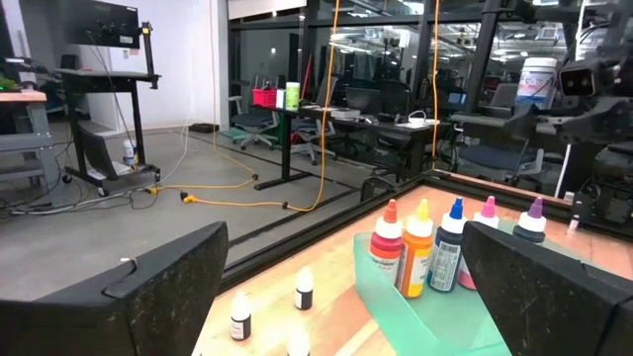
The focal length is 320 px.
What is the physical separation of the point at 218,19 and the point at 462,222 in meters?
4.45

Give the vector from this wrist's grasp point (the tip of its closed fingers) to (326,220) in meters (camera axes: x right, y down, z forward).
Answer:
(0.002, 0.045, 0.427)

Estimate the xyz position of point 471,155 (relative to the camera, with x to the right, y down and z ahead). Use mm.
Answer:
(1006, -171, 2112)

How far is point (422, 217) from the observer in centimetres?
35.2

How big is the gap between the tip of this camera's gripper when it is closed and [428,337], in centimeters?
19.2

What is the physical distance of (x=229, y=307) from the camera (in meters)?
0.34

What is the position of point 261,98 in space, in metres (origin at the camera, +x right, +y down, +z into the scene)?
(-0.488, -0.703, 2.707)

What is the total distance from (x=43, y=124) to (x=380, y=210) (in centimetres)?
257.2

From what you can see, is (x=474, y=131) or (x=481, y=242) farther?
(x=474, y=131)

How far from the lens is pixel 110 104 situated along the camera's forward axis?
3572 millimetres

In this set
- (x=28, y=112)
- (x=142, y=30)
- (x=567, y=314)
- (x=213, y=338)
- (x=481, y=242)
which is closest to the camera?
(x=567, y=314)

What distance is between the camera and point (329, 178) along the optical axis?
3221mm

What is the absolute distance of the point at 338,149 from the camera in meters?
3.78

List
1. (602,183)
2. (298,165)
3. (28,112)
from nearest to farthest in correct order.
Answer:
1. (602,183)
2. (28,112)
3. (298,165)

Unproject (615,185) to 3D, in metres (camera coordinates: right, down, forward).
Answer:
(0.539, 0.007, 0.576)

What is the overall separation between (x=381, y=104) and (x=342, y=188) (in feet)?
2.90

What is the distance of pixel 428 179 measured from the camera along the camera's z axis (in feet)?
2.65

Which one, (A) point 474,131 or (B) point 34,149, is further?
(B) point 34,149

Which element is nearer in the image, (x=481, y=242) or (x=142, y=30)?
(x=481, y=242)

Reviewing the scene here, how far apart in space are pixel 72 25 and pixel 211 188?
1445 mm

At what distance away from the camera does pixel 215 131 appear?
4530 mm

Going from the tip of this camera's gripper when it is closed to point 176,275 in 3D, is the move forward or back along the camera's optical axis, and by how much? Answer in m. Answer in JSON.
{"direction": "back", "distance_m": 0.034}

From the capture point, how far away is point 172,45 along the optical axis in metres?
3.91

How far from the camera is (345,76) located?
3.42 meters

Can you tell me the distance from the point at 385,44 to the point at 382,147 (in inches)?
41.05

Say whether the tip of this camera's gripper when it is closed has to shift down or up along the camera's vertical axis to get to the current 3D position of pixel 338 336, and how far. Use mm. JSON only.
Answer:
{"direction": "down", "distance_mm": 134}

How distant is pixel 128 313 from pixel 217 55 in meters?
4.59
